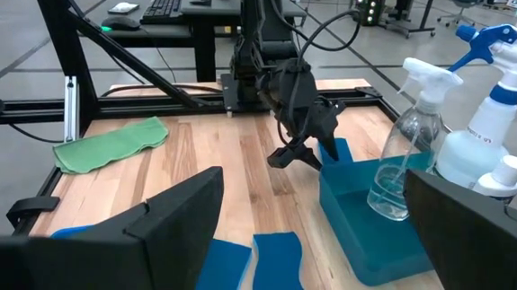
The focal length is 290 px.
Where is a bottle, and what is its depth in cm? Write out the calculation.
Location: (416, 136)
Edge pixels: (389, 134), (437, 150)
Size in pixels = sqrt((437 - 389)^2 + (150 - 134)^2) = 51 px
Actual size: about 7.0 cm
Depth = focal length * actual size / size in pixels = 290 * 7.0 / 51 = 39.8 cm
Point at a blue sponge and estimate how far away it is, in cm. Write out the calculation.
Location: (279, 246)
Edge pixels: (258, 260), (300, 260)
Size in pixels = 300 - 258 = 42 px
Actual size: about 5.9 cm
Depth = focal length * actual size / size in pixels = 290 * 5.9 / 42 = 40.7 cm
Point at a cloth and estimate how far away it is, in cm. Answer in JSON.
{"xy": [83, 154], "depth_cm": 56.4}
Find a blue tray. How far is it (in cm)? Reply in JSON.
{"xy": [378, 240], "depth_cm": 46.0}
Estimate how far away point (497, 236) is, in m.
0.065
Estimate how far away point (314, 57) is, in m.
3.624
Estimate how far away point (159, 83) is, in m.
0.675
